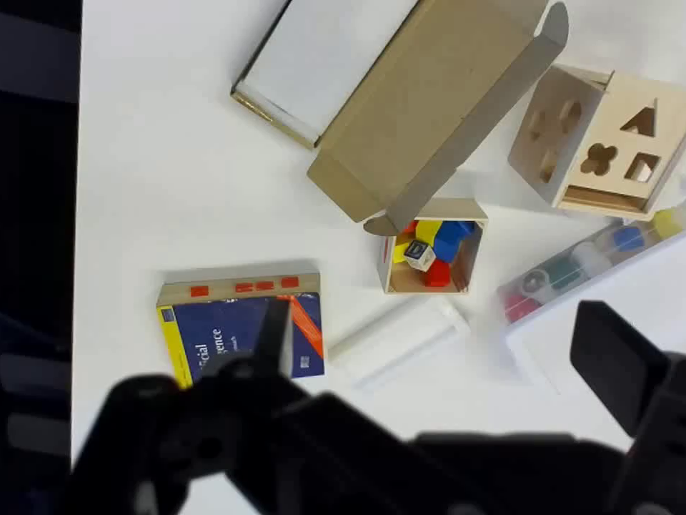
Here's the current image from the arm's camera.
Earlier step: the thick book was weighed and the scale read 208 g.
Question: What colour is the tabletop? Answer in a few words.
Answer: It is white.

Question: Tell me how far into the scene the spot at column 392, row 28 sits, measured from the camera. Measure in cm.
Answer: 60.8 cm

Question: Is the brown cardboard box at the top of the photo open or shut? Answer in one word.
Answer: Open

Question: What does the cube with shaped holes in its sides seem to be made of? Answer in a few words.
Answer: Light-coloured wood.

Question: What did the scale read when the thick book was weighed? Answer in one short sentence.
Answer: The scale read 208 g.

